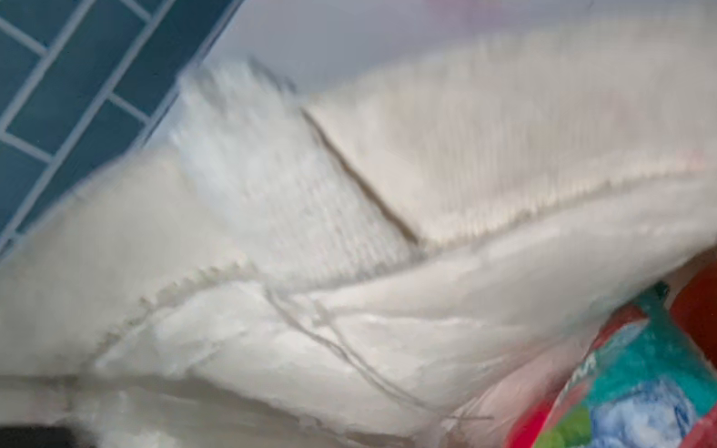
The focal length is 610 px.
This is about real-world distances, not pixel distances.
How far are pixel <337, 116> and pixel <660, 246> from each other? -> 2.0 inches
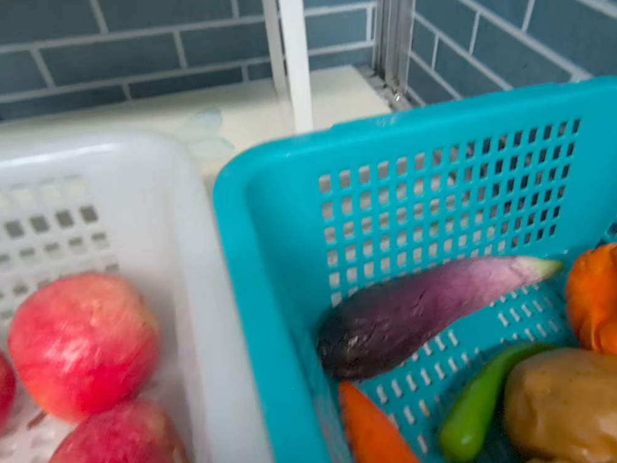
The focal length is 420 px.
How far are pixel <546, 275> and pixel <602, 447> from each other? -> 4.9 inches
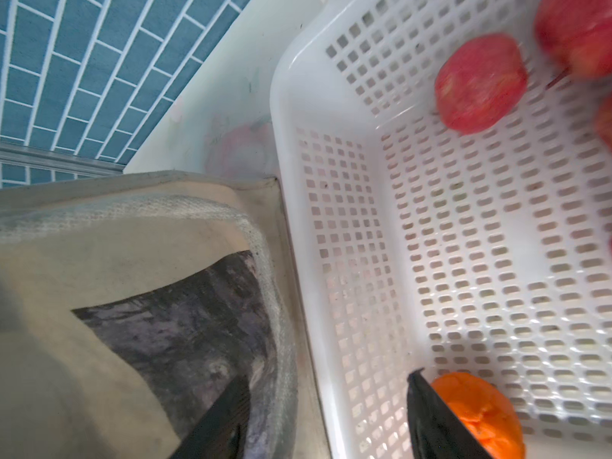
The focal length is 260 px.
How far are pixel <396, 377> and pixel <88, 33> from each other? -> 24.6 inches
